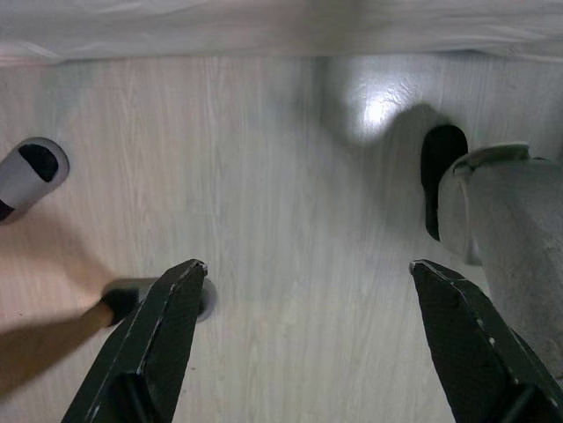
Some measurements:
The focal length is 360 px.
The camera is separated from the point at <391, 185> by 60 centimetres.
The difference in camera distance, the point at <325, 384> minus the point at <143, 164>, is 11 centimetres.
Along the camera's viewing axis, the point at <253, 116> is 60 centimetres out.
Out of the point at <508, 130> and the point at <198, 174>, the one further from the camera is the point at <198, 174>.
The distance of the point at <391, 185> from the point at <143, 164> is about 44 centimetres.
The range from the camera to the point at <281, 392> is 80 centimetres.
